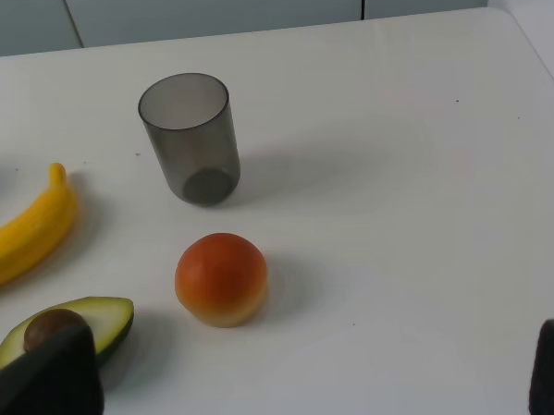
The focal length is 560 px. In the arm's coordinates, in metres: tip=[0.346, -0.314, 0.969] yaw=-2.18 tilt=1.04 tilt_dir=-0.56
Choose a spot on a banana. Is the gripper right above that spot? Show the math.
Banana: at (35, 232)
Spot straight below the gripper: below the image
Offset right in the image ~ -0.228 m
Offset up in the image ~ 0.198 m
Image right, in the arm's axes = (cos(yaw), sin(yaw)) = (cos(-2.18), sin(-2.18)) = (-0.572, -0.820)
Image up, in the arm's axes = (-sin(yaw), cos(yaw)) = (0.820, -0.572)
Move = offset right * image right + offset up * image up = -0.228 * (-0.572, -0.820) + 0.198 * (0.820, -0.572) = (0.293, 0.074) m
New position = tip + move = (0.346, -0.314) + (0.293, 0.074) = (0.639, -0.240) m
Length of the move = sqrt(0.293**2 + 0.074**2) = 0.302 m
Lined up (within 0.02 m)? 0.302 >= 0.02, so no
